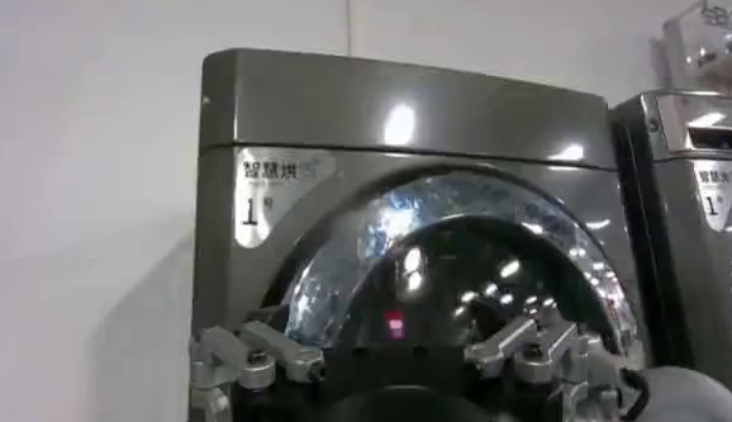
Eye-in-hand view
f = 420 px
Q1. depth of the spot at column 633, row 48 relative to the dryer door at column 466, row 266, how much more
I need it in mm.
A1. 1459

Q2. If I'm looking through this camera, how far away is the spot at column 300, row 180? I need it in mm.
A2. 514

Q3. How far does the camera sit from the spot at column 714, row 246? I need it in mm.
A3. 716

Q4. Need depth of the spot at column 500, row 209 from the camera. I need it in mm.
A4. 566

